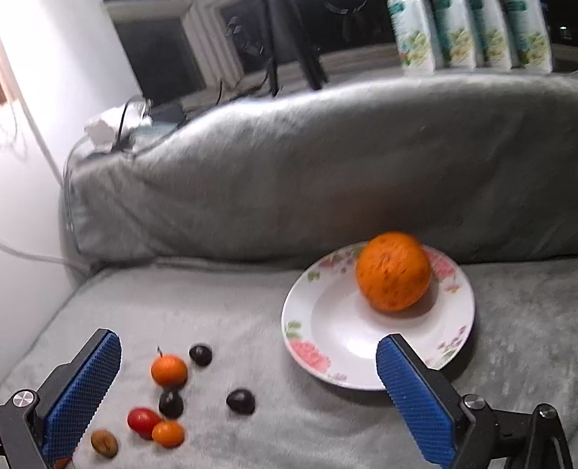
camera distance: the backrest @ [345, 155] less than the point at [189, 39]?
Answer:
yes
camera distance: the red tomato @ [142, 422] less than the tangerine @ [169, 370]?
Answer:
yes
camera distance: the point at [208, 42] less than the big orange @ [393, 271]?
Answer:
no
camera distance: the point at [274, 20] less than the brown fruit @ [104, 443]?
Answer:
no
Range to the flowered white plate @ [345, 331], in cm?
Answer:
about 28.4 cm
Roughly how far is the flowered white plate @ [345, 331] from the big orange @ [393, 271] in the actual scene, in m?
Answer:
about 0.074 m
